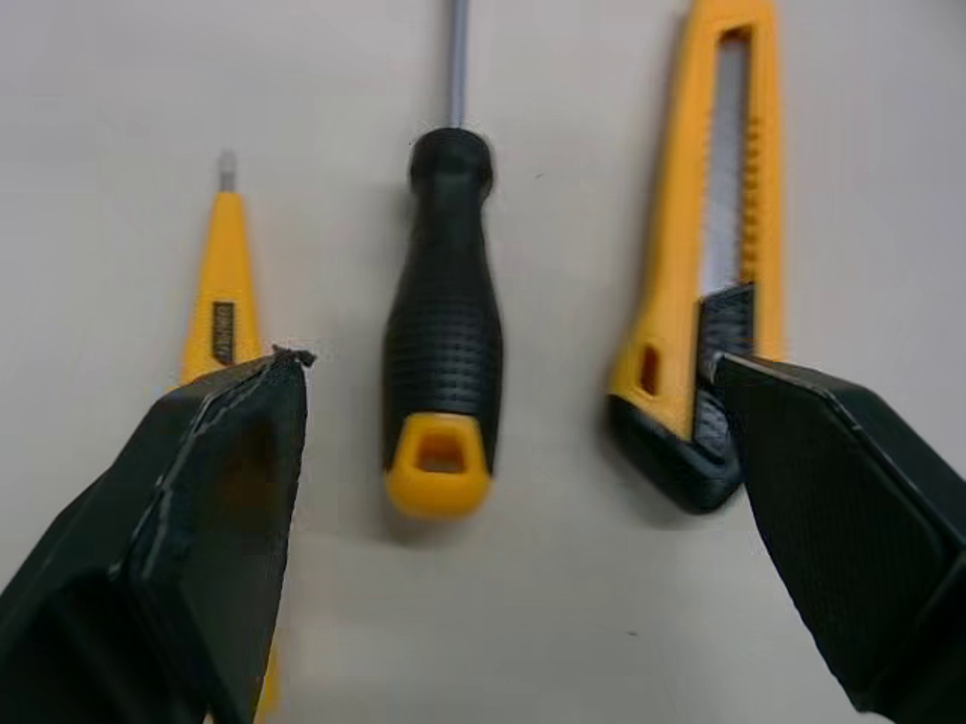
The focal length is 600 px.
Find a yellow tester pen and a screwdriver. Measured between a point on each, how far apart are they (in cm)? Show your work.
Yellow tester pen: at (713, 300), depth ≈ 13.4 cm
Screwdriver: at (444, 332), depth ≈ 12.1 cm
Difference in the image plane ≈ 6.0 cm
Depth difference = 13.4 − 12.1 = 1.3 cm
Total distance = √(difference in the image plane² + depth difference²) = √(6.0² + 1.3²) = 6.1 cm
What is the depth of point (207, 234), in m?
0.146
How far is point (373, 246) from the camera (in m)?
0.144
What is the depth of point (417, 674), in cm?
11.0
